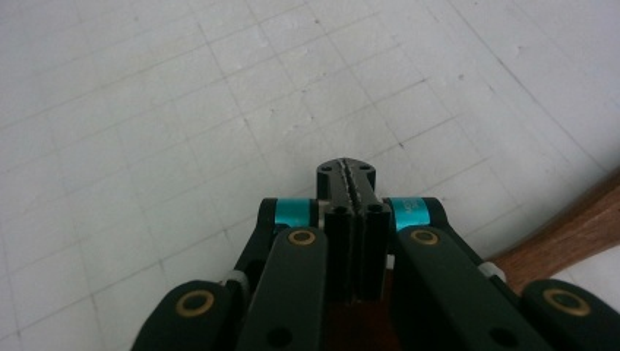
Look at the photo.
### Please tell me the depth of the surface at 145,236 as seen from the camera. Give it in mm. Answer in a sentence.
From where the picture was taken, the surface at 145,236 is about 110 millimetres away.

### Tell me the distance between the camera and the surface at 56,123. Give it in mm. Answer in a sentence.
The surface at 56,123 is at a depth of 127 millimetres.

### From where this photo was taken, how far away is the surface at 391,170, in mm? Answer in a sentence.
In camera coordinates, the surface at 391,170 has a depth of 115 millimetres.

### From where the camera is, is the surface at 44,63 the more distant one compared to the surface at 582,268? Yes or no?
Yes

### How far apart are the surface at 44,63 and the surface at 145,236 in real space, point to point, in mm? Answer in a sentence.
The estimated distance from the surface at 145,236 to the surface at 44,63 is 95 millimetres.

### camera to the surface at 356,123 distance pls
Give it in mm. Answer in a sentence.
The distance from the camera to the surface at 356,123 comes out to 122 millimetres.

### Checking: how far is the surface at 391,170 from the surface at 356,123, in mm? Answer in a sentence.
As the crow flies, the surface at 391,170 to the surface at 356,123 is 23 millimetres.

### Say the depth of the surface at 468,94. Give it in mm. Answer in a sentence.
The z-distance from the camera to the surface at 468,94 is 124 millimetres.

